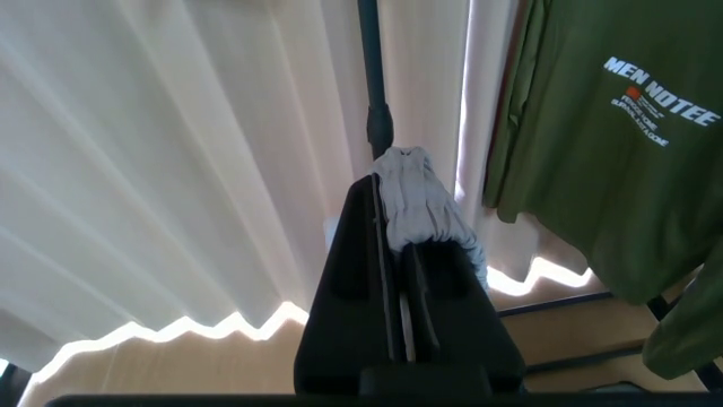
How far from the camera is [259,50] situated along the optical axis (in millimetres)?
564

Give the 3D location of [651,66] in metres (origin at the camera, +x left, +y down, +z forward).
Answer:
(-0.382, -0.176, 0.463)

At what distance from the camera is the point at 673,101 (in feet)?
1.508

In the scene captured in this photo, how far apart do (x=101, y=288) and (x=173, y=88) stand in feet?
2.375

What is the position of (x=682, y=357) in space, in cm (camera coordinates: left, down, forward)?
(-57.9, 27.6, 63.2)

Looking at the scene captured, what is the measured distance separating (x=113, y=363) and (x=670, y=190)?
1.546 metres

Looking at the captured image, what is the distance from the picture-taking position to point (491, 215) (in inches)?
35.40

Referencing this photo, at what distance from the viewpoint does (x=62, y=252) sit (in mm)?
875

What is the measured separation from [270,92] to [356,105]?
5.80 inches

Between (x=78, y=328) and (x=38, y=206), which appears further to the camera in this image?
(x=78, y=328)

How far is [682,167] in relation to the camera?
1.598 feet

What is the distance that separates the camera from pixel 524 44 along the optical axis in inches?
22.45

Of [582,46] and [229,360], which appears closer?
[582,46]

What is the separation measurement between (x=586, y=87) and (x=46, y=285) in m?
1.320

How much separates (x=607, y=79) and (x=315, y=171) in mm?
529

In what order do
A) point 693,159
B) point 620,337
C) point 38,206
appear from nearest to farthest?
point 693,159
point 38,206
point 620,337

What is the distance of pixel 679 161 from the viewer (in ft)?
1.595

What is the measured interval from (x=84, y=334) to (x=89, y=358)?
103 mm

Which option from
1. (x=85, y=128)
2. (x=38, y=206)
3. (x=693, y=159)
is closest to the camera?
(x=693, y=159)

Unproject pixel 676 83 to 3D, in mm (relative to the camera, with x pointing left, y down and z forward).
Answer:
(-402, -150, 449)

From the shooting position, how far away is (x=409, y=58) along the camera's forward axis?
600 mm

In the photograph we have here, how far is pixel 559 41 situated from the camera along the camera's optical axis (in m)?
0.522
